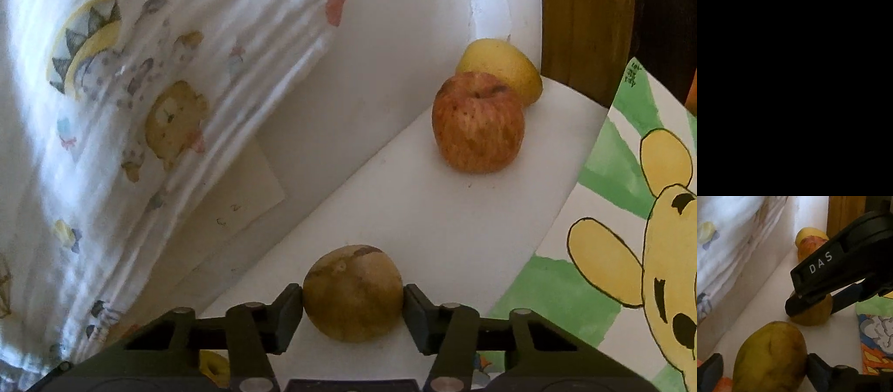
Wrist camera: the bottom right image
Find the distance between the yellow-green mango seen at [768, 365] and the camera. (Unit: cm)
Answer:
Looks like 11.4 centimeters.
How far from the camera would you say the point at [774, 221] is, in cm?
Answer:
I'd say 22.4 centimeters.
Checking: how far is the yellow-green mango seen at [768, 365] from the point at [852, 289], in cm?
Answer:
About 13.0 centimeters.
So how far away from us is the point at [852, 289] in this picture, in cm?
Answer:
21.2 centimeters.
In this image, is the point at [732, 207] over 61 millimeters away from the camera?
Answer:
Yep
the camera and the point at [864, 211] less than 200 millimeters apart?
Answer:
Nope
